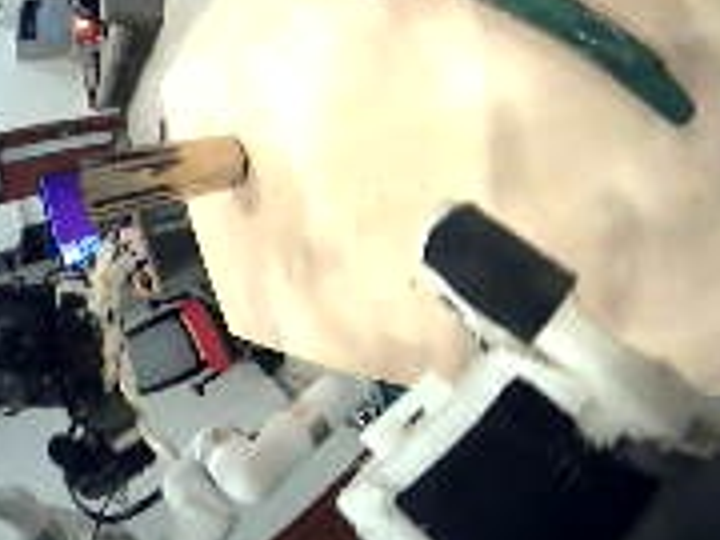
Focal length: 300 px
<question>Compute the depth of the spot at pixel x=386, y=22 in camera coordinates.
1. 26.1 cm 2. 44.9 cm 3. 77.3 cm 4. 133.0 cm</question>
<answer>1.</answer>
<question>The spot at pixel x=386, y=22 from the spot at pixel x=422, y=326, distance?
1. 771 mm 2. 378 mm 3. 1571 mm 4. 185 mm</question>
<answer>2.</answer>
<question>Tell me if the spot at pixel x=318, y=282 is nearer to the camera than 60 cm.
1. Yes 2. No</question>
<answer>1.</answer>
